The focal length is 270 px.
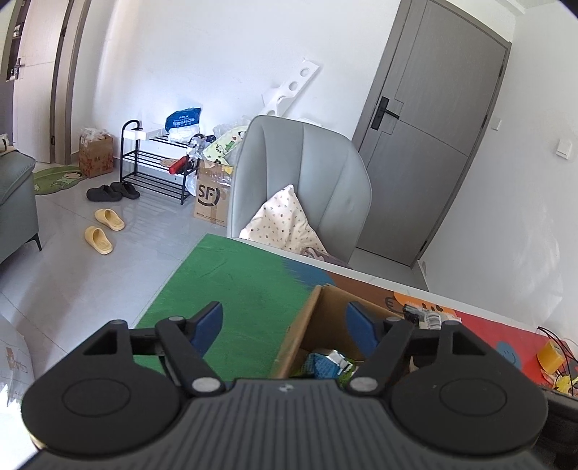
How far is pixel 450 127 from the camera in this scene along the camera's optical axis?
143.5cm

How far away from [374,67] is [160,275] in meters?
1.740

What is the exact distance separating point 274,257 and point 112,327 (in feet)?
1.170

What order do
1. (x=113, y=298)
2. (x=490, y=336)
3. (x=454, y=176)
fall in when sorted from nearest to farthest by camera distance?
(x=490, y=336) → (x=113, y=298) → (x=454, y=176)

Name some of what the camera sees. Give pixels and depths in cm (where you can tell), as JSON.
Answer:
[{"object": "open cardboard box", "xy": [307, 325]}, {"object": "grey chair", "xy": [300, 188], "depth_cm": 82.0}]

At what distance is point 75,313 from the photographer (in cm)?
90.8

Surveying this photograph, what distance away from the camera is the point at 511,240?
990mm

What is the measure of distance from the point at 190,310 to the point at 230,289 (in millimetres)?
66

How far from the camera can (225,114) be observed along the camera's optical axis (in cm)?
165.8

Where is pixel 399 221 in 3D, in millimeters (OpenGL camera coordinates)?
(845, 158, -1854)

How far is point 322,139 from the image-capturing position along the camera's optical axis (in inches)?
31.30

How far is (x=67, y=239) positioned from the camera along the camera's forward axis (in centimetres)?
121.6

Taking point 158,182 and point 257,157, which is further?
point 158,182

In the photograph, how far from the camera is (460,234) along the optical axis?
1477 mm

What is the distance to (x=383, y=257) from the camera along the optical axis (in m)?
2.025

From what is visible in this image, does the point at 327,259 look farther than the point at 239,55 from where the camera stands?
No

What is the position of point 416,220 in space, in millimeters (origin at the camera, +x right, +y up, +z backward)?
(974, 161, -1826)

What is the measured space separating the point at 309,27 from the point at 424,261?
6.042ft
